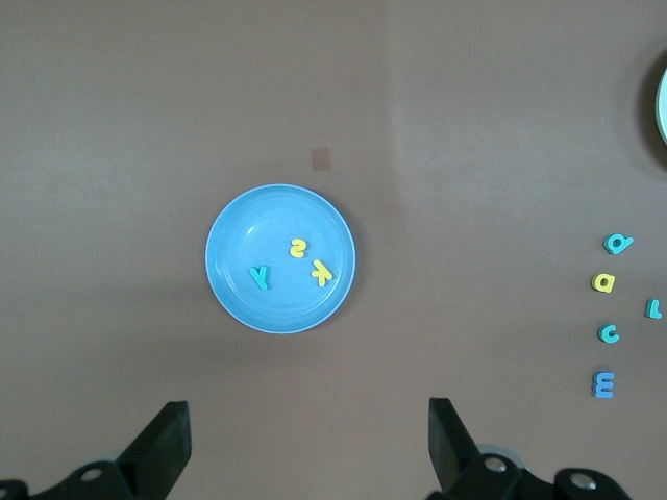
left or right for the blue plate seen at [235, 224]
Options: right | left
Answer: left
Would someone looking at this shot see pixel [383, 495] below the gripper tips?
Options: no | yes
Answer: yes
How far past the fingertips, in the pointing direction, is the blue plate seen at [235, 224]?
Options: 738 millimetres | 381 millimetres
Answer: 381 millimetres
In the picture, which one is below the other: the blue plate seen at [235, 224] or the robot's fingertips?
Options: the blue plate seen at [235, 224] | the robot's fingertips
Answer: the robot's fingertips
